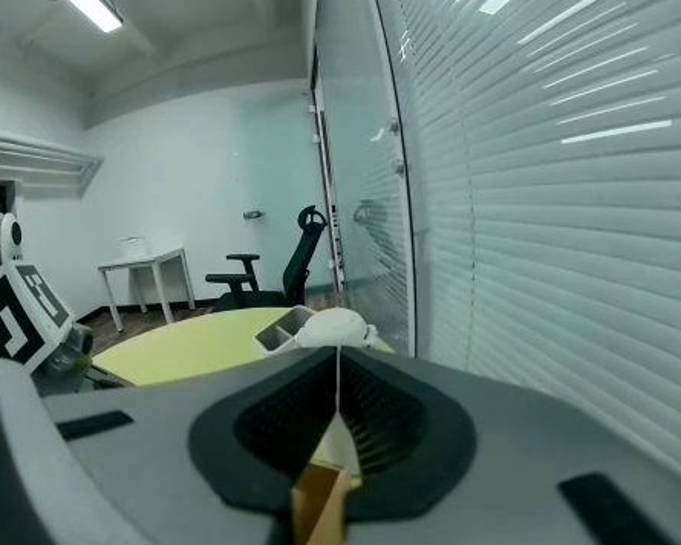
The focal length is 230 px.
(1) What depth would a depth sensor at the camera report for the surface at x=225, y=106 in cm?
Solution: 174.7 cm
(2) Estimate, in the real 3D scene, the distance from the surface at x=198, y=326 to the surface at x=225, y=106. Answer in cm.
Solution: 219.9 cm
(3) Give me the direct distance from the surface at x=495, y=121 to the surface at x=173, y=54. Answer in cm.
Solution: 318.2 cm
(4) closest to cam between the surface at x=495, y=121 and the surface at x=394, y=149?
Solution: the surface at x=495, y=121
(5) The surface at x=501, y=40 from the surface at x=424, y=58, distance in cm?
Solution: 17.5 cm
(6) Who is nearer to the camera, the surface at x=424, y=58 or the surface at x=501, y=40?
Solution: the surface at x=501, y=40
